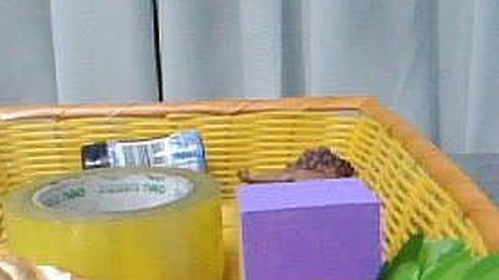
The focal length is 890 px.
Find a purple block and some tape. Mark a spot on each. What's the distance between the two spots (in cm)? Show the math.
Purple block: at (310, 233), depth ≈ 37.4 cm
Tape: at (132, 228), depth ≈ 41.6 cm
Offset in the image plane ≈ 8.1 cm
Depth offset = 41.6 − 37.4 = 4.2 cm
Total distance = √(offset in the image plane² + depth offset²) = √(8.1² + 4.2²) = 9.1 cm
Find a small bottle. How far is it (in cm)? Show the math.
Position in the image: (178, 150)
Opposite edges: (82, 149), (203, 149)
Size in the image = 203 − 82 = 121 px
Real size ≈ 7.9 cm
Depth = focal length × real size ÷ size in the image = 890 × 7.9 ÷ 121 = 58.1 cm
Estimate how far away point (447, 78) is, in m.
0.774
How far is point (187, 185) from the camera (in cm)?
47.8
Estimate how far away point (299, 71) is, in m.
0.773
